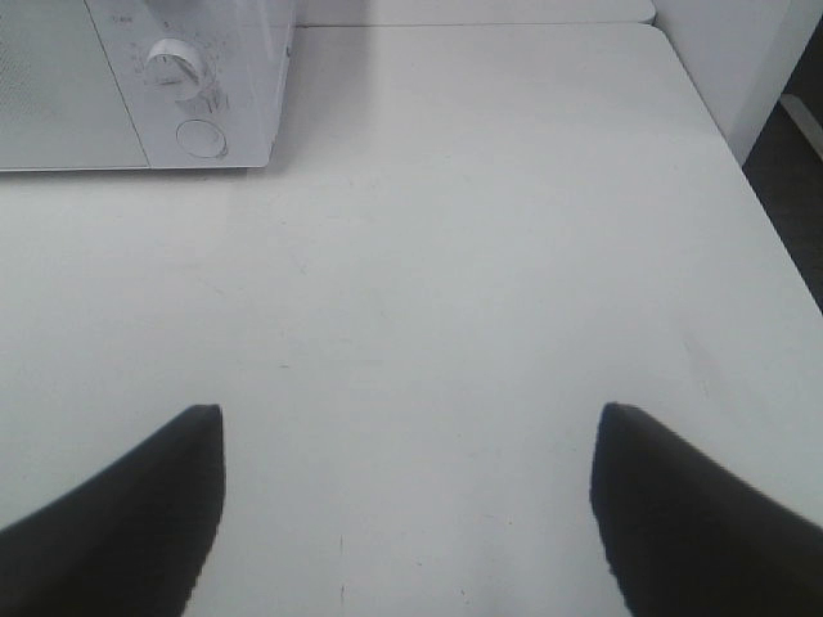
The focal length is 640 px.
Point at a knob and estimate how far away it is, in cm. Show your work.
Position in the image: (178, 71)
Edges: (163, 92), (193, 47)
Size in pixels = √((193 − 163)² + (92 − 47)²) = 54 px
Real size ≈ 3.6 cm
Distance from the camera = focal length × real size ÷ size in pixels = 640 × 3.6 ÷ 54 = 42.7 cm
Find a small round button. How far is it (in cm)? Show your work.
Position in the image: (201, 138)
Edges: (178, 138), (225, 138)
Size in pixels = 225 − 178 = 47 px
Real size ≈ 3.5 cm
Distance from the camera = focal length × real size ÷ size in pixels = 640 × 3.5 ÷ 47 = 47.7 cm
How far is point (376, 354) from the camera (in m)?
0.419
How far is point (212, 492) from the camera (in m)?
0.112
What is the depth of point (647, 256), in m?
0.477
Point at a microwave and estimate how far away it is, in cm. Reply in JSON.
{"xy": [116, 84], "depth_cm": 45.1}
